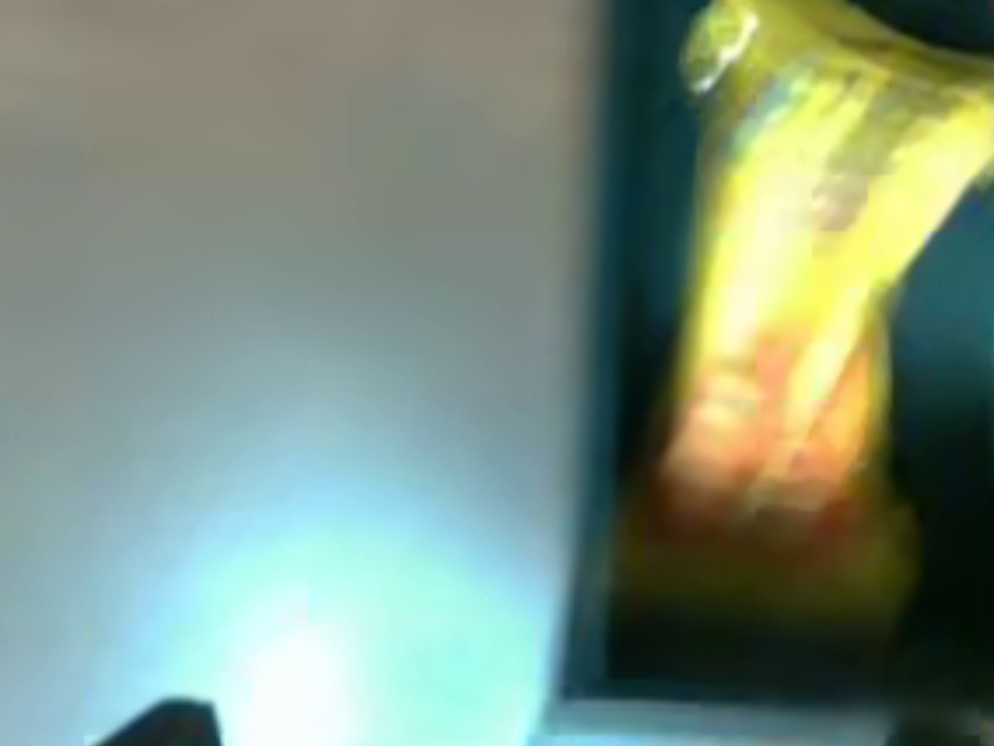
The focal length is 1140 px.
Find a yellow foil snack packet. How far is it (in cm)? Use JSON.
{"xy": [862, 124], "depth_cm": 21.7}
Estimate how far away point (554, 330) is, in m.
0.252
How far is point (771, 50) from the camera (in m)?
0.222
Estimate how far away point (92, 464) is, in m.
0.263
